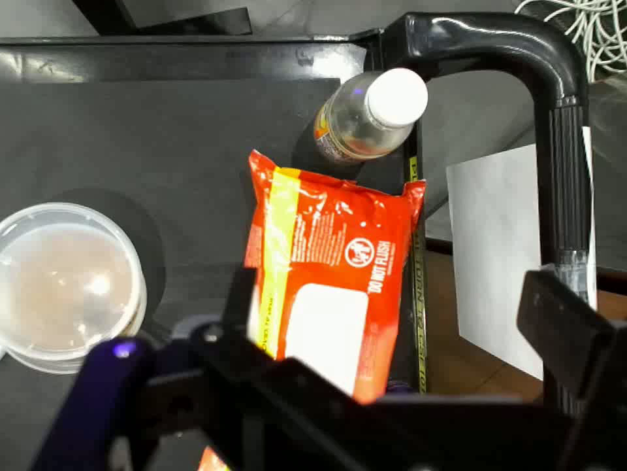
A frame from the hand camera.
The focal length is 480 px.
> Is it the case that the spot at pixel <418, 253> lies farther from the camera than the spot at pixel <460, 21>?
yes
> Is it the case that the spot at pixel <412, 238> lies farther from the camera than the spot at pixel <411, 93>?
yes
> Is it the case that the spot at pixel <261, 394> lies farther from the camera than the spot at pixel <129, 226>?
no
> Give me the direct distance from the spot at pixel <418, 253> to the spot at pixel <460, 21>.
Roughly 18.9 cm in a straight line.
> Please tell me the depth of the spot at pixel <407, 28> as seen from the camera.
That's 33.9 cm.
